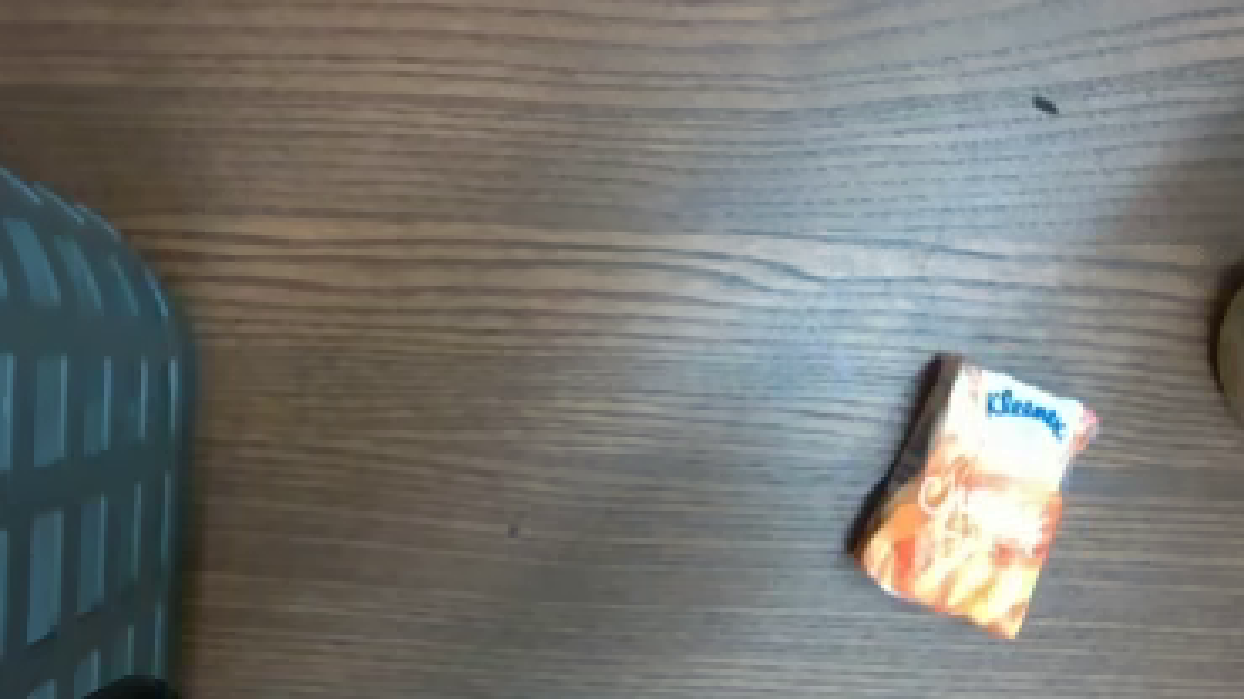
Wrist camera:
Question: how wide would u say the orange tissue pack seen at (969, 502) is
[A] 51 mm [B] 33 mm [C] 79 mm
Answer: [A]

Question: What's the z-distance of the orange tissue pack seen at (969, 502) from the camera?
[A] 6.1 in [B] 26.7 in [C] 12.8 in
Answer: [C]

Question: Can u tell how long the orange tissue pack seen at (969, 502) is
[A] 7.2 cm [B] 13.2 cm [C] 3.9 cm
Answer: [A]

